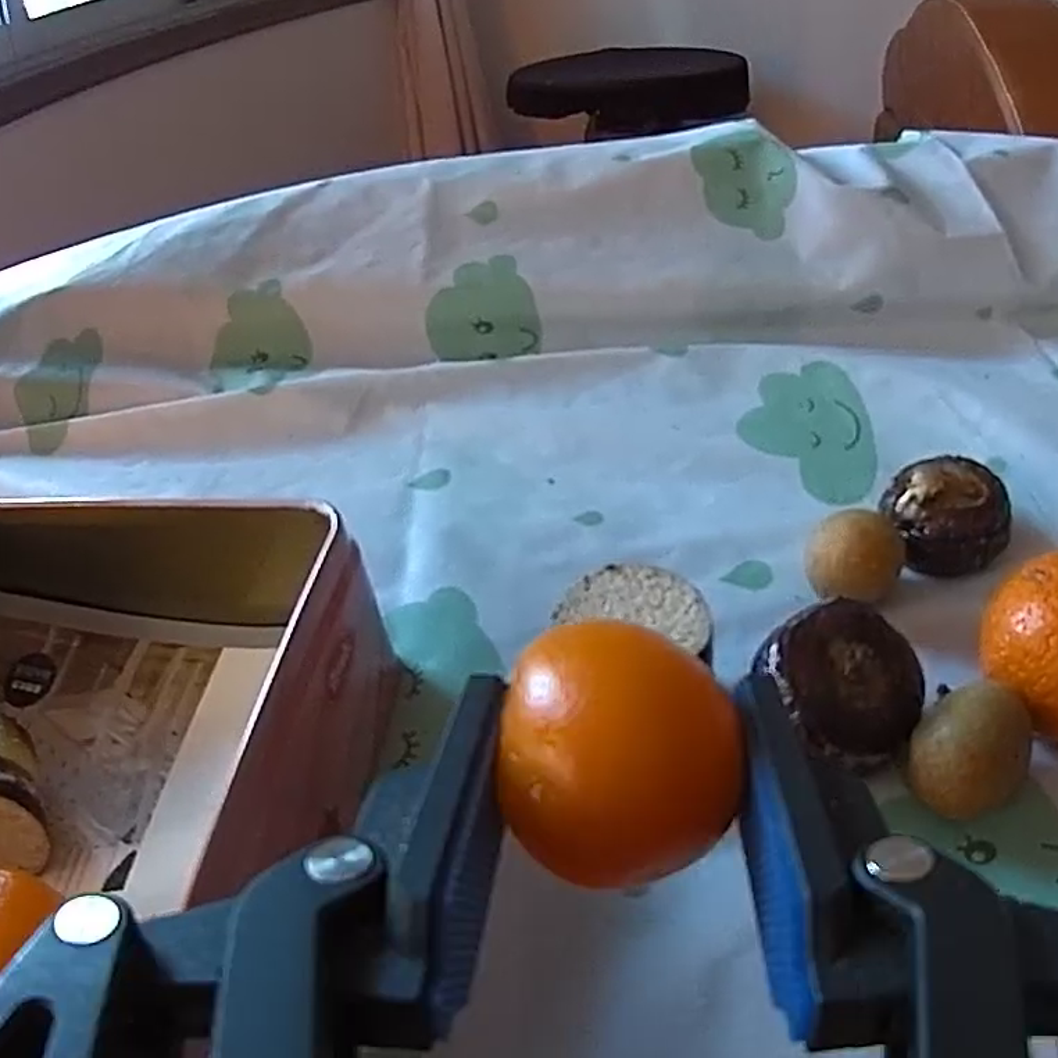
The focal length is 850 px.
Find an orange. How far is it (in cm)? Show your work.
Position in the image: (617, 736)
Endpoints: (497, 754), (742, 754)
Size in the image = 742 − 497 = 245 px
Physical size ≈ 3.0 cm
Distance from the camera = focal length × physical size / size in the image = 850 × 3.0 / 245 = 10.4 cm
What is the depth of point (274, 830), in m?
0.129
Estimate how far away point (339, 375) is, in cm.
30.0
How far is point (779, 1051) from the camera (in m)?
0.121
